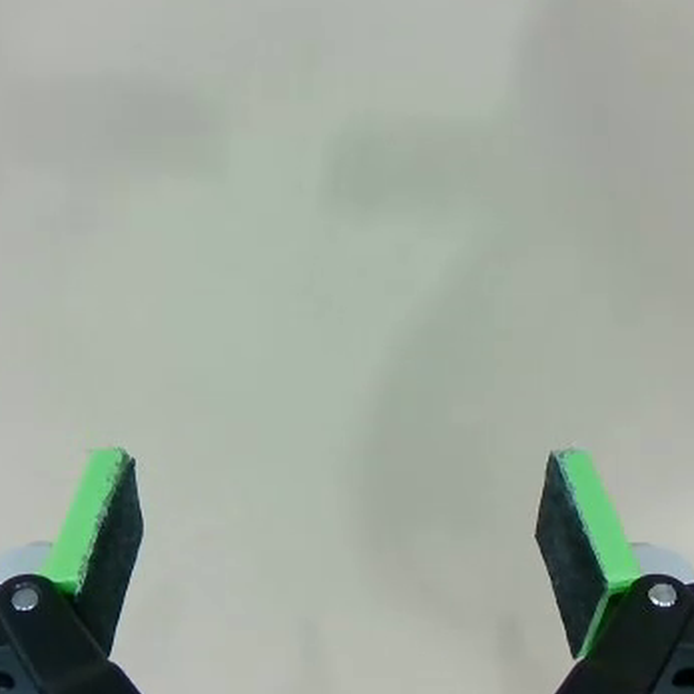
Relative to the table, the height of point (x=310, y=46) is zero centimetres.
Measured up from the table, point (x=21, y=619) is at twenty-three centimetres.
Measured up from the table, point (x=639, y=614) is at twenty-two centimetres.
